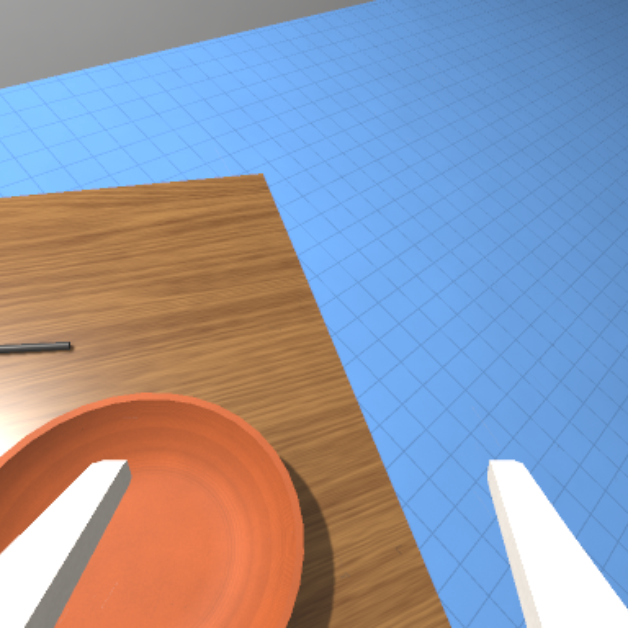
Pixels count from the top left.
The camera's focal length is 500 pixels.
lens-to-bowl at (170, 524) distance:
20.1 centimetres
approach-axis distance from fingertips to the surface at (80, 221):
19.6 centimetres
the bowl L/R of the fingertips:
Left
